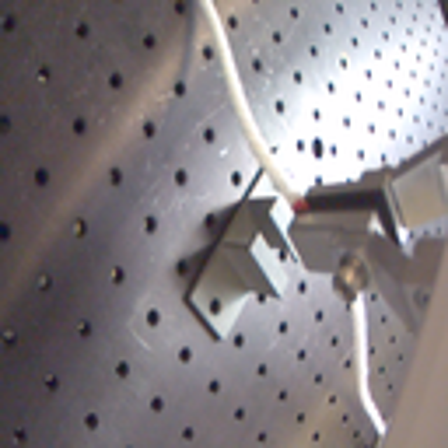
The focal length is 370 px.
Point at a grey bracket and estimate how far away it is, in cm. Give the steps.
Position in the image: (246, 260)
Endpoints: (217, 244), (286, 286)
Span in the image = √((286 - 217)² + (286 - 244)²) = 81 px
Real span ≈ 3.9 cm
Distance = focal length · real span / span in the image = 370 · 3.9 / 81 = 17.8 cm
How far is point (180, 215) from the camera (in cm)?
18.5
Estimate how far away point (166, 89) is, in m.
0.18
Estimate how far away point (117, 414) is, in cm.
16.6
